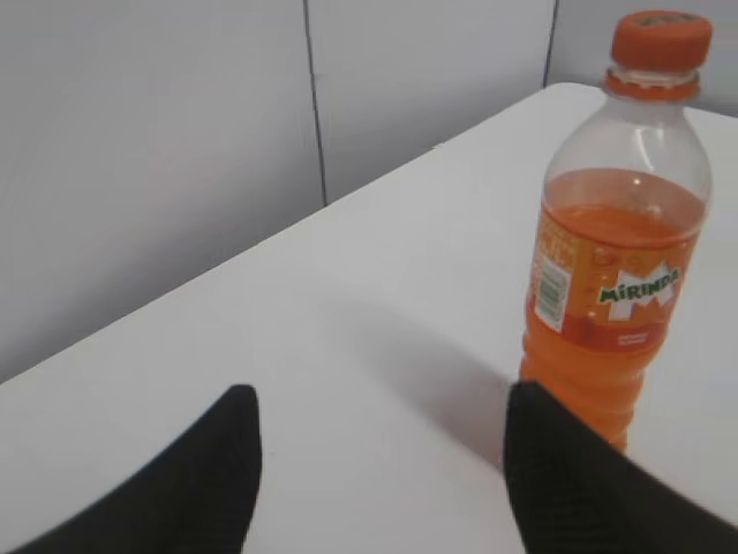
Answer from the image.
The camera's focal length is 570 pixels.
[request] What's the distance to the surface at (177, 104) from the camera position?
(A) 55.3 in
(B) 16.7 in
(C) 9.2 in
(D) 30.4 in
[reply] B
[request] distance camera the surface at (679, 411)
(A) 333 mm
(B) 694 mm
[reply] A
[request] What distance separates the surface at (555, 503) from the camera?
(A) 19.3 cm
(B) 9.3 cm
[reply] B
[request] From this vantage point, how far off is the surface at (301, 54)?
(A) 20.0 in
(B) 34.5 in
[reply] A
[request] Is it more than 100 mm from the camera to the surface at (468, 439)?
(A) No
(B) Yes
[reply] B
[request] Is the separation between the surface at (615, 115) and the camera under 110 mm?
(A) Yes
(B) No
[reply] B
